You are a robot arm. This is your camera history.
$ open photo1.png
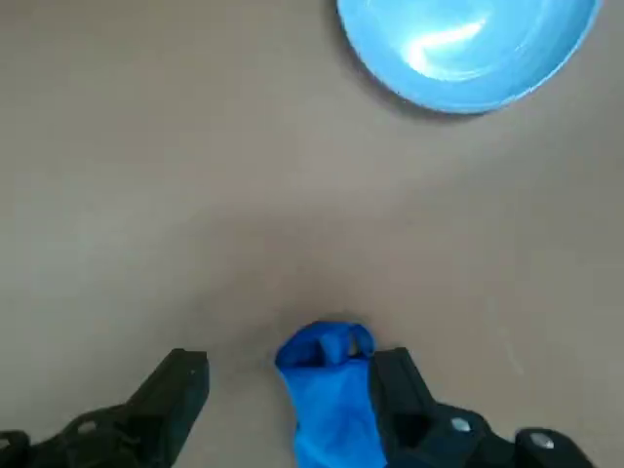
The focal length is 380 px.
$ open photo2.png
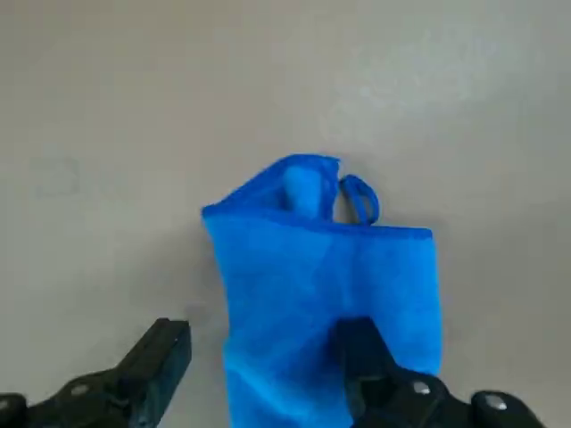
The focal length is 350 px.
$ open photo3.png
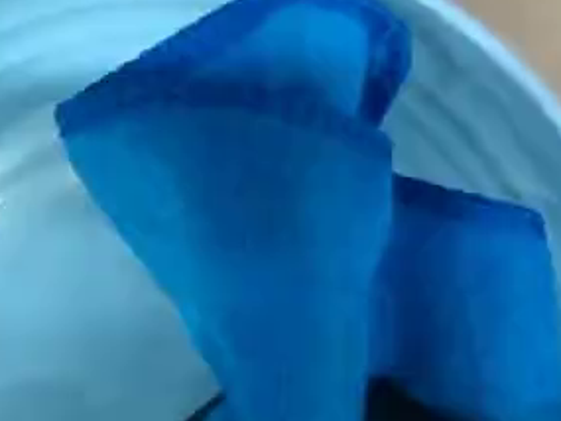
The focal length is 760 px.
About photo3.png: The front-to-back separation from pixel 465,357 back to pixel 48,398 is four centimetres.
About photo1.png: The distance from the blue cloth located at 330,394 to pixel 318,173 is eighteen centimetres.
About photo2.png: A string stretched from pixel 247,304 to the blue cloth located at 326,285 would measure three centimetres.
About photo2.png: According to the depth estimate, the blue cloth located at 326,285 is fourteen centimetres from the camera.
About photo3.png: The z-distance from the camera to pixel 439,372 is fourteen centimetres.
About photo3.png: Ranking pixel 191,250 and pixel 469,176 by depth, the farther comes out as pixel 469,176.
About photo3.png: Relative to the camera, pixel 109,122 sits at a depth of twelve centimetres.
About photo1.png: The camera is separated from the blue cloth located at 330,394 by thirty centimetres.
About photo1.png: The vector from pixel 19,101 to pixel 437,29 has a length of thirty-four centimetres.
